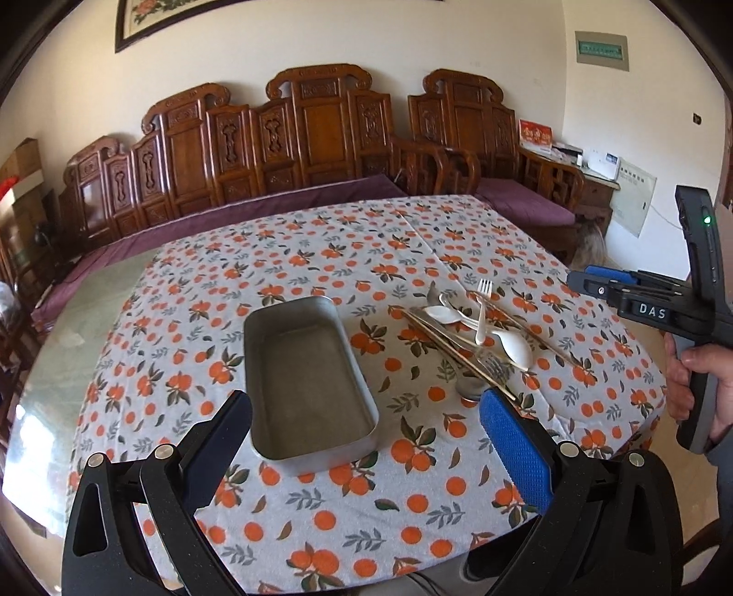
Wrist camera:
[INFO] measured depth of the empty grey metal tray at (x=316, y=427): 29.0 centimeters
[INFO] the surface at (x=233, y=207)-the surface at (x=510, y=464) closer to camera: the surface at (x=510, y=464)
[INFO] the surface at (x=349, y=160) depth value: 124.9 centimeters
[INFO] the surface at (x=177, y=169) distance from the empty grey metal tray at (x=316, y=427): 145.7 centimeters
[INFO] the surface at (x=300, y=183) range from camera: 125.8 centimeters
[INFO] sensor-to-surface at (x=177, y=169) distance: 105.7 centimeters
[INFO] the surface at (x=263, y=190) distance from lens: 122.8 centimeters
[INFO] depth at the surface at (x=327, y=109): 110.3 centimeters
